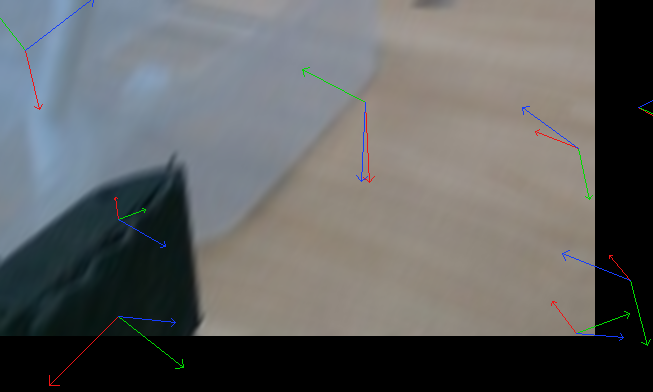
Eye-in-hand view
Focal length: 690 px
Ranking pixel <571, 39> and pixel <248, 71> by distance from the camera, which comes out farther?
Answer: Pixel <571, 39>
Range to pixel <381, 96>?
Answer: 0.372 m
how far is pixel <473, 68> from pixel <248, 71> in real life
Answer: 0.150 m
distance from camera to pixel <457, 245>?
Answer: 0.289 m
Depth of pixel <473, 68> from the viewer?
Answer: 0.377 m
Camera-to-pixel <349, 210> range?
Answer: 0.316 m
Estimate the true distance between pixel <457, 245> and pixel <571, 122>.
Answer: 0.099 m
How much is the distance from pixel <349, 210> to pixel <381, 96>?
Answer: 0.083 m
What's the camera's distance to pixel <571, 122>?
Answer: 0.331 m
